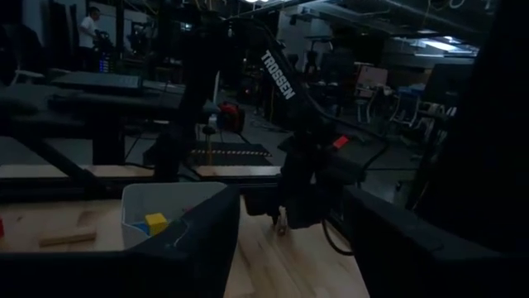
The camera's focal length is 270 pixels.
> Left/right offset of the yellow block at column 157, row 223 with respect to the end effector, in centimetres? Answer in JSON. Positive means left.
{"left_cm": 20.5}
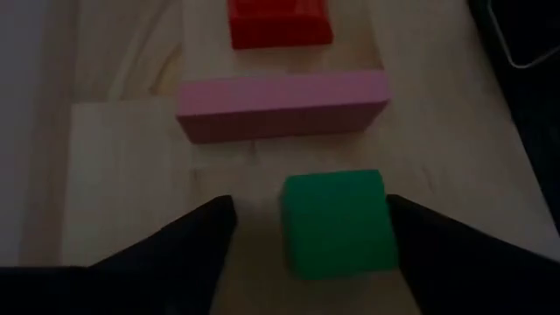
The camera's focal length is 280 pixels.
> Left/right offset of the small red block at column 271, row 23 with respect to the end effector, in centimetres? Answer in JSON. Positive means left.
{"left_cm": 1.4}
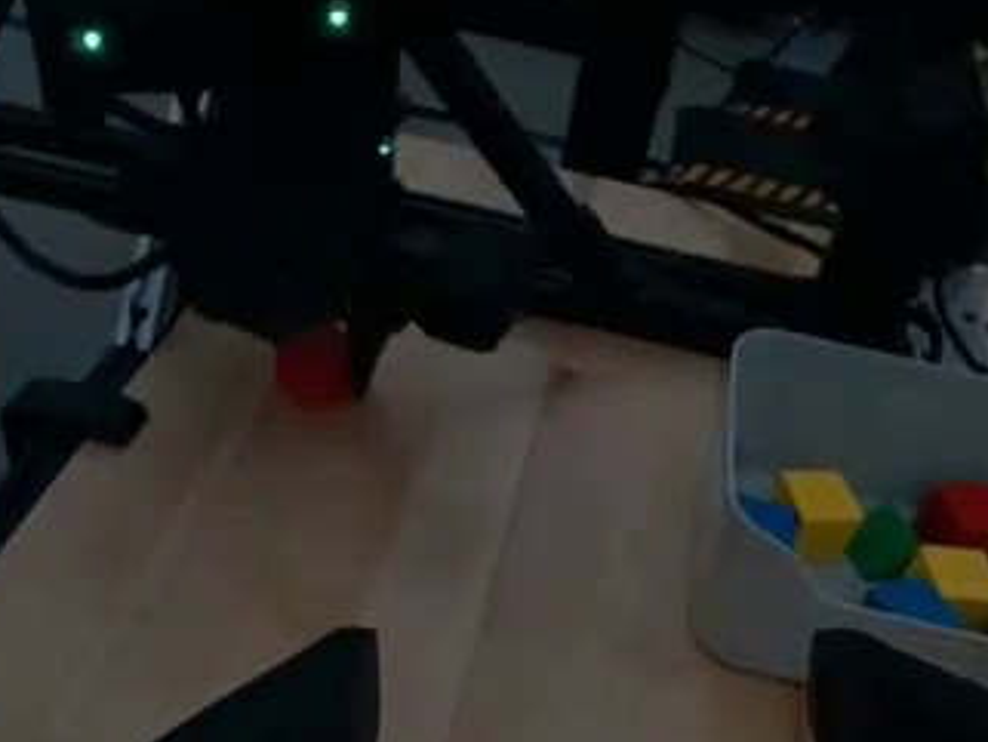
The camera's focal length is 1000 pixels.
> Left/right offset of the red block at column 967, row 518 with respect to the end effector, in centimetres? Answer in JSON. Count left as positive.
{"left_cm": -19.6}
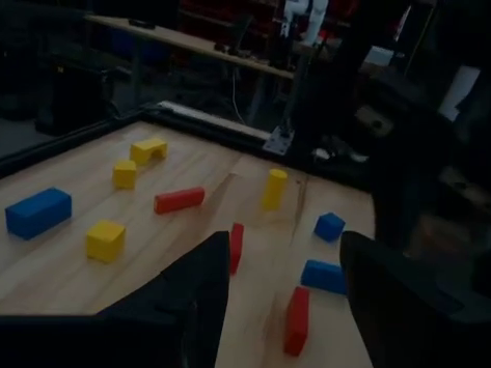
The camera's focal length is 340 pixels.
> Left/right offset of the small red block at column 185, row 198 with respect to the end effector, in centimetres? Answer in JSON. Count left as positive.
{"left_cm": 11.0}
